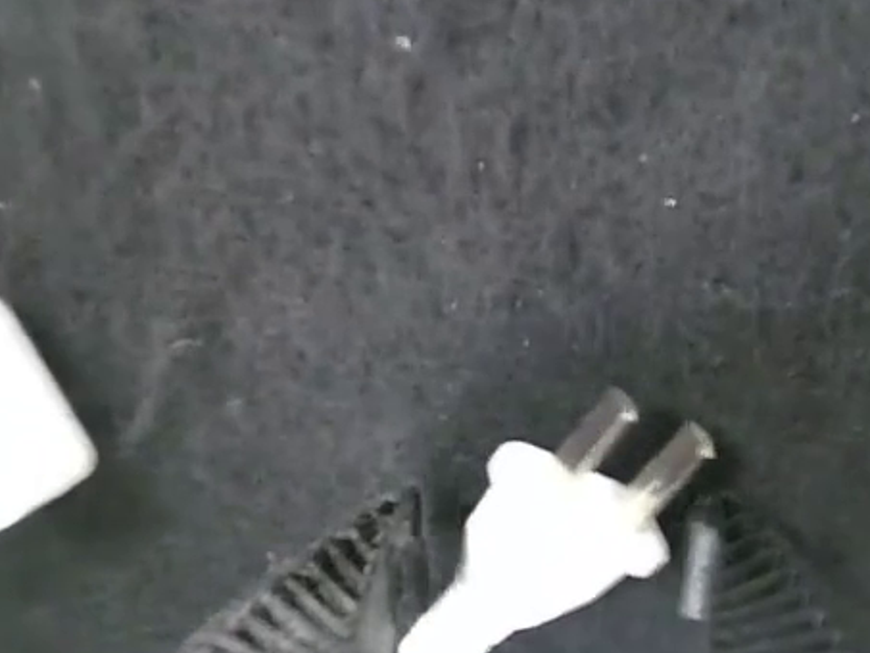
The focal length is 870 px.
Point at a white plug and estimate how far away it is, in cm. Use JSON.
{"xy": [555, 532], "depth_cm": 11.3}
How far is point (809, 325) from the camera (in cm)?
10.6
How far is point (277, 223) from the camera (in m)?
0.112
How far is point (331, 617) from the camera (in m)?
0.100
